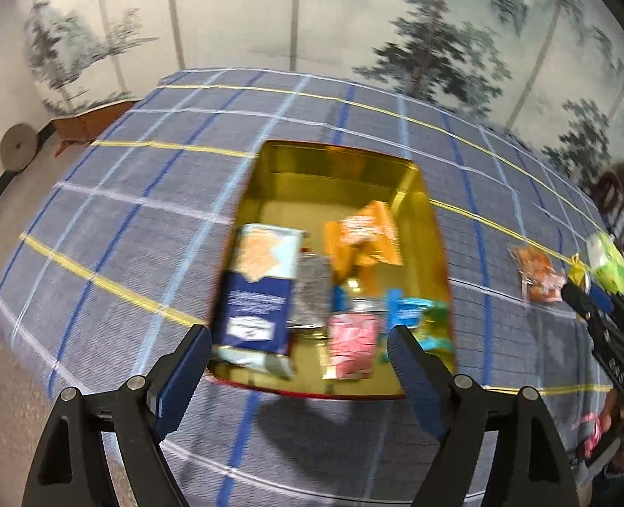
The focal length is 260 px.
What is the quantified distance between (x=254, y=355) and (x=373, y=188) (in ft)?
0.754

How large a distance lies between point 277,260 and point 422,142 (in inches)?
13.26

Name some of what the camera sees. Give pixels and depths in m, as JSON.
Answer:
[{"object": "tin", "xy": [433, 228], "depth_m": 0.224}, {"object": "cracker box", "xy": [258, 292], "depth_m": 0.192}]

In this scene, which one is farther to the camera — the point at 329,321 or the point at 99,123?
the point at 99,123

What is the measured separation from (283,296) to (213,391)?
95 mm

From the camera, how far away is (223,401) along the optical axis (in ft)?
0.569

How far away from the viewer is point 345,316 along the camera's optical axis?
0.180 meters

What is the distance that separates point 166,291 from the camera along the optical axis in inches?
8.47

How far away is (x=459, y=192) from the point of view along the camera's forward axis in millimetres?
329

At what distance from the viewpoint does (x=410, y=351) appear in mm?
89

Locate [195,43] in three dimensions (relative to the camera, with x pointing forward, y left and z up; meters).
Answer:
(0.768, 0.479, 0.898)

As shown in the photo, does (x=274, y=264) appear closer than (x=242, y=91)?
Yes

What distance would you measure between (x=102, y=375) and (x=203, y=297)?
0.130m

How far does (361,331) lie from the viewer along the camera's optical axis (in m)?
0.179

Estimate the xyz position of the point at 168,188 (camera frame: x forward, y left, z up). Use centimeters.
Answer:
(28.2, 17.5, 8.1)

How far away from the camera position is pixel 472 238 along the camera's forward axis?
0.934 feet

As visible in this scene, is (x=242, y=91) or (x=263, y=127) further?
(x=242, y=91)

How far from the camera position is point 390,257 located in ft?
0.693
